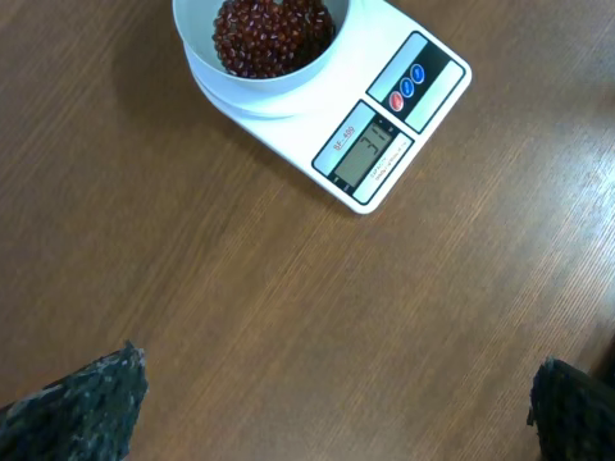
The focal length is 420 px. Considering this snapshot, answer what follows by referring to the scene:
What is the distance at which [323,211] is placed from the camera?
0.347 metres

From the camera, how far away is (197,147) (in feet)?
1.198

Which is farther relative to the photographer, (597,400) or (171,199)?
(171,199)

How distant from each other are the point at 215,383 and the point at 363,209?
0.183 metres

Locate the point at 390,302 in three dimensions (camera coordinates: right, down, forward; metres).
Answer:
(0.068, 0.059, 0.333)

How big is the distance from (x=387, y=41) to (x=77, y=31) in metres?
0.277

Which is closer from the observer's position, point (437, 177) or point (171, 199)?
point (437, 177)

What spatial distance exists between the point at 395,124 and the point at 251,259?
160mm

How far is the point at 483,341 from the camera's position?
1.054 ft

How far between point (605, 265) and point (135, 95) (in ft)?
1.390

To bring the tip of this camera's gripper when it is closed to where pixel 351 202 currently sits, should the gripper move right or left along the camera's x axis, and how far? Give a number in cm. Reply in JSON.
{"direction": "right", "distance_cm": 2.8}

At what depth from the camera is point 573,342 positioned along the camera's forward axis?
314 millimetres

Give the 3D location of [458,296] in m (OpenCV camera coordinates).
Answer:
(0.122, 0.054, 0.327)

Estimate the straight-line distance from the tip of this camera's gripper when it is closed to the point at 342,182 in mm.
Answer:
246

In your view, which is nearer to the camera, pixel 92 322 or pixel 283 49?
pixel 283 49

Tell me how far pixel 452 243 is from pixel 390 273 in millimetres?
57

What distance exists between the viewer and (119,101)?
14.88 inches

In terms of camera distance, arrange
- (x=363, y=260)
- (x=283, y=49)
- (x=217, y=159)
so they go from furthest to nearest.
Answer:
(x=217, y=159)
(x=363, y=260)
(x=283, y=49)

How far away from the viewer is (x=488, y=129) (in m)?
0.339

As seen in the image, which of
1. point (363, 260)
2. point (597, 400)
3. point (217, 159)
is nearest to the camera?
point (597, 400)

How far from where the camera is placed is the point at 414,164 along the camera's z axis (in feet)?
1.123

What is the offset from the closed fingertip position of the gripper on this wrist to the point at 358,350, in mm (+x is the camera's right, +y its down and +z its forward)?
(33, 62, 237)

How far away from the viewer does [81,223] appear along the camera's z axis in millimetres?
370

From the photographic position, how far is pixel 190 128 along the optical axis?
1.207 ft

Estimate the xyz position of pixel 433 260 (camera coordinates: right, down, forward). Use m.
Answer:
(0.104, 0.025, 0.332)

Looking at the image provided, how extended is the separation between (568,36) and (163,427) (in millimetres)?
472

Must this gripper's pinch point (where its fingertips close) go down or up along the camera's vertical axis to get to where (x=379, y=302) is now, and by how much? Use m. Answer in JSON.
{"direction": "down", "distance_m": 0.025}
